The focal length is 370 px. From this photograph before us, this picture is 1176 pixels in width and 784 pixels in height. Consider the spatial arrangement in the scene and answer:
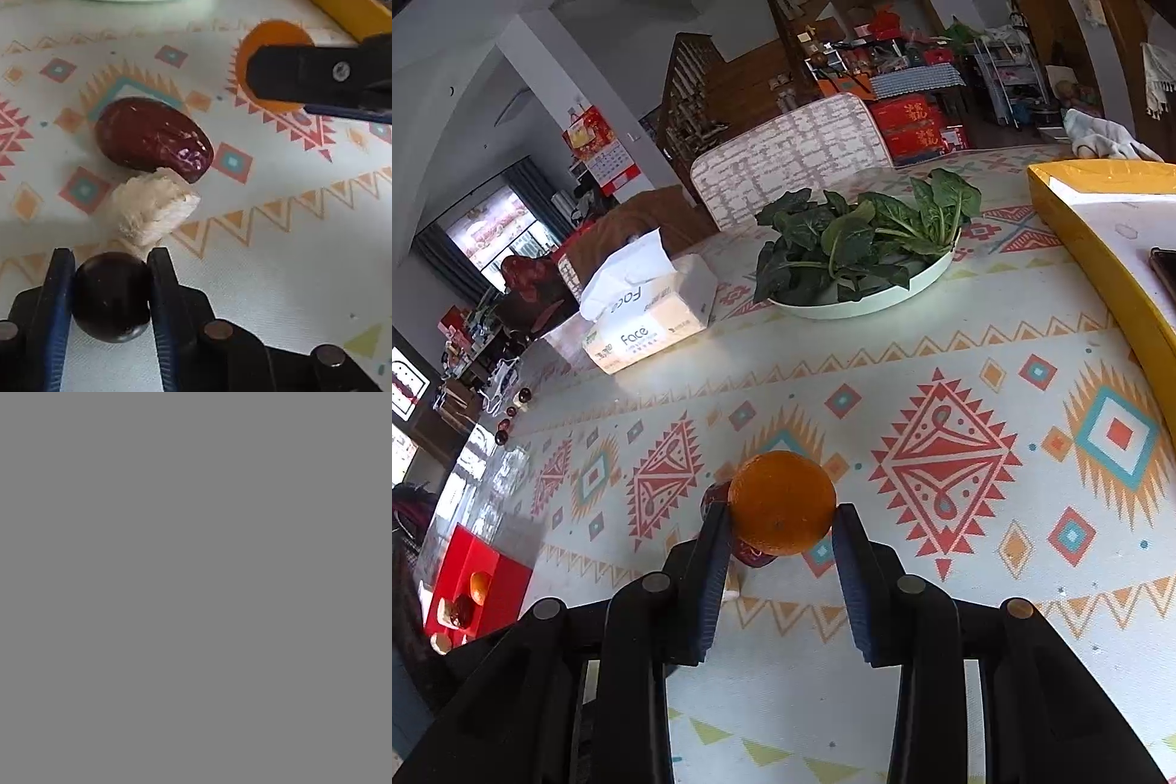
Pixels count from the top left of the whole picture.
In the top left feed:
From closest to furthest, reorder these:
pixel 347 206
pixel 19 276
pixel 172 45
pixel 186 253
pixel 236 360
pixel 236 360, pixel 19 276, pixel 186 253, pixel 347 206, pixel 172 45

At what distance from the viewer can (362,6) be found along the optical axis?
0.261 meters

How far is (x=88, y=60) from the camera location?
0.206m

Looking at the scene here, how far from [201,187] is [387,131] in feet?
0.462

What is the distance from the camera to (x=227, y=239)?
15.4cm

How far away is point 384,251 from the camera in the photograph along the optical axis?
0.542 ft

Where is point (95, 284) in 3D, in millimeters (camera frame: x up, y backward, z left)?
(-27, -108, 30)

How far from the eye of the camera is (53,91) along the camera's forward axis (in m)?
0.185

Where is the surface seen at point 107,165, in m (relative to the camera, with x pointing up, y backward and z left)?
(0.014, -0.163, 0.040)

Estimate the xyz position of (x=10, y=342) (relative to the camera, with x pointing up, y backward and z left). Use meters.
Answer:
(-0.033, -0.069, 0.038)

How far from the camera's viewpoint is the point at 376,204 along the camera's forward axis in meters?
0.181

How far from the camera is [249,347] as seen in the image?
7.9cm

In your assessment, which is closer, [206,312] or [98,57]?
[206,312]

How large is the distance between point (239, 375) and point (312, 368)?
0.019 metres

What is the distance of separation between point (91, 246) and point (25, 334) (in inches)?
2.62

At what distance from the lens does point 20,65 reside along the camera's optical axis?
7.65 inches

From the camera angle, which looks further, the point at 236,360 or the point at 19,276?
the point at 19,276

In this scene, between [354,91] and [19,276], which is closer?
[354,91]

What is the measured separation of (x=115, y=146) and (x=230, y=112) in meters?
0.078

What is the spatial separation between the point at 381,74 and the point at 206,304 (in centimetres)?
7.0

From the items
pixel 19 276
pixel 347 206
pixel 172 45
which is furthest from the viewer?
pixel 172 45

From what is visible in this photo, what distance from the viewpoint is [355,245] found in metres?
0.164

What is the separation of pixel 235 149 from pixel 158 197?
71 mm
